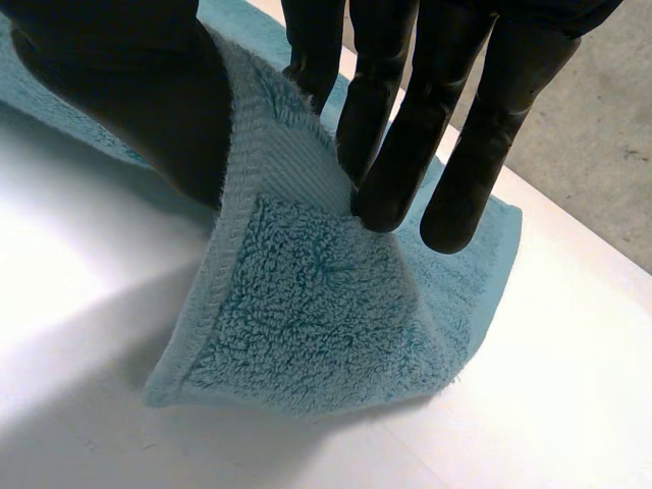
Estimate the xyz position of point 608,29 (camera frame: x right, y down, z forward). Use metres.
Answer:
(0.358, -0.266, 0.498)

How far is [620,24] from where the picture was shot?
19.34 inches

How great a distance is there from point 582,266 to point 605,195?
7.42 inches

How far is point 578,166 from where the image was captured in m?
0.561

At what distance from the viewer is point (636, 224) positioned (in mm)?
549

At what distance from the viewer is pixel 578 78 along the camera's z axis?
1.736ft

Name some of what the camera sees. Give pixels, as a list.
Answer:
- white tabletop [569,406]
- teal towel [306,307]

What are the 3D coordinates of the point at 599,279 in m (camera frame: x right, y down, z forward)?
(0.299, 0.042, 0.430)

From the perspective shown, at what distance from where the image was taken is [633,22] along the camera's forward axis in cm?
48.5

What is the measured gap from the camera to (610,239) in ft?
1.871

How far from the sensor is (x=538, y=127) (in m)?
0.571

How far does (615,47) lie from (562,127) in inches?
4.23

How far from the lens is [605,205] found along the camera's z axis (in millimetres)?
560
